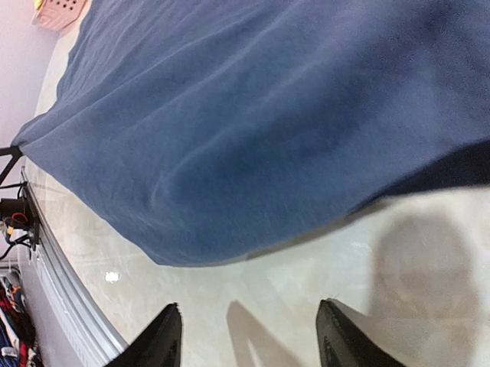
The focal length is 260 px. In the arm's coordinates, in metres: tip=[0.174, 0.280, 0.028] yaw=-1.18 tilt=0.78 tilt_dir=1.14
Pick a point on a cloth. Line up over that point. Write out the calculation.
Cloth: at (220, 128)
Where the gripper would land: (274, 302)
Offset right in the picture ~ -0.023 m
Offset up in the picture ~ 0.082 m
Picture right, in the arm's axes = (cos(yaw), sin(yaw)) = (cos(-1.18), sin(-1.18)) = (0.381, -0.925)
Picture up, in the arm's axes = (-sin(yaw), cos(yaw)) = (0.925, 0.381)
Move = offset right * picture right + offset up * picture up = -0.023 * (0.381, -0.925) + 0.082 * (0.925, 0.381) = (0.067, 0.053) m
New position = tip + move = (0.174, 0.280) + (0.067, 0.053) = (0.241, 0.333) m
Distance to move = sqrt(0.067**2 + 0.053**2) = 0.085 m
Already lined up (within 0.02 m)? 0.085 >= 0.02, so no
